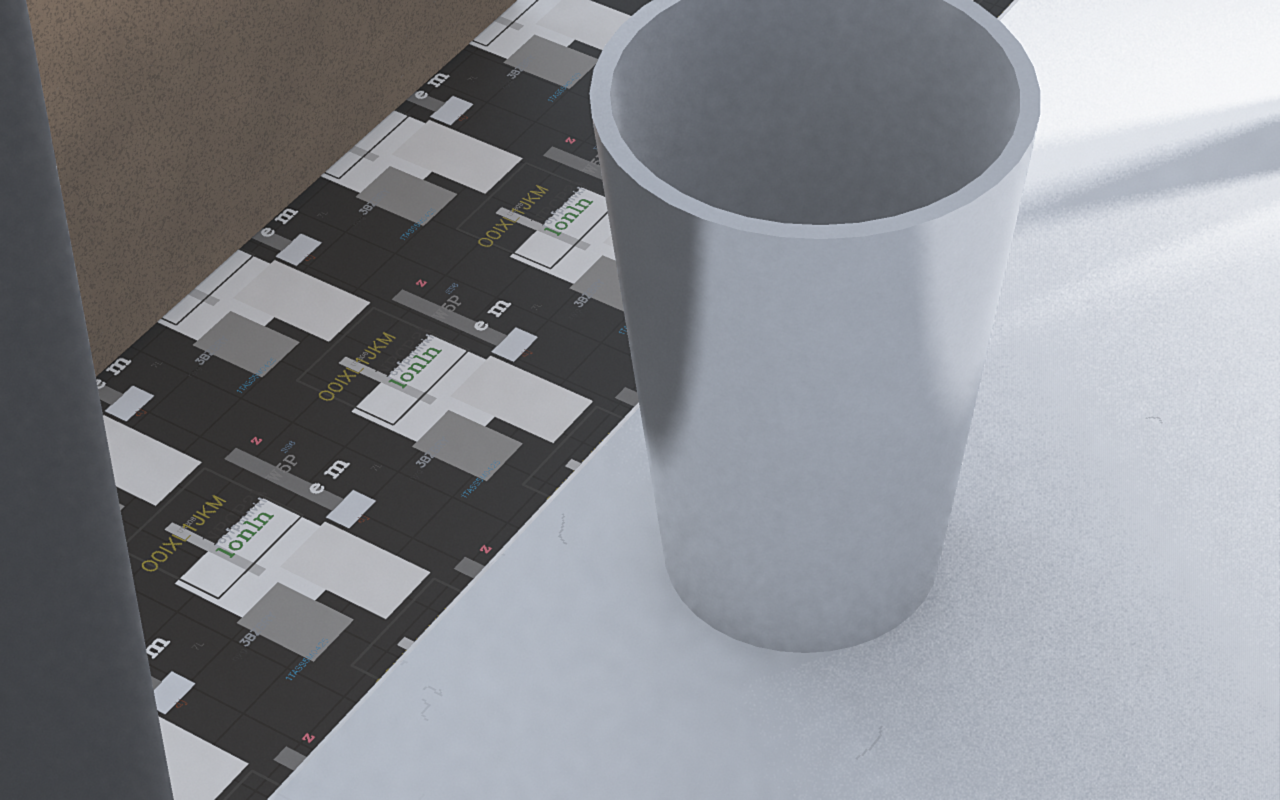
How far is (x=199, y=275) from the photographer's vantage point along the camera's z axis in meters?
1.989

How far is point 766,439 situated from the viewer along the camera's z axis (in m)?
0.477

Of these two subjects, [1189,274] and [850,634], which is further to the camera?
[1189,274]

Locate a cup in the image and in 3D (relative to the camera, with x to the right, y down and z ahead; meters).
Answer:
(805, 326), at (0.024, -0.011, 0.456)

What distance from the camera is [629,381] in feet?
6.325

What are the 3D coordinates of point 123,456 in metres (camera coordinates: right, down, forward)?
(-0.309, 0.034, 1.887)

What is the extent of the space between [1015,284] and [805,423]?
0.120 meters

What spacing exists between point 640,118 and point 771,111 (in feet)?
0.091

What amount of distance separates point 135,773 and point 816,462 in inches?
7.61

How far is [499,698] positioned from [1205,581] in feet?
0.393

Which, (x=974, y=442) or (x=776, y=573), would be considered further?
(x=974, y=442)

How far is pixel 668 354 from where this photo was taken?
0.475 metres

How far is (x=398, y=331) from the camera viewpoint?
6.443ft

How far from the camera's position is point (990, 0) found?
2.203 metres

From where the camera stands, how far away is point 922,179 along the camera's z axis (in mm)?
502

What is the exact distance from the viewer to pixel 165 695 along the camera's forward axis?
1.750 m

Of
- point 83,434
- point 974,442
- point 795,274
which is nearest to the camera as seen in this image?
point 83,434

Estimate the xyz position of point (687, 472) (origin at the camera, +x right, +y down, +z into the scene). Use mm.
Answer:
(7, 11, 494)
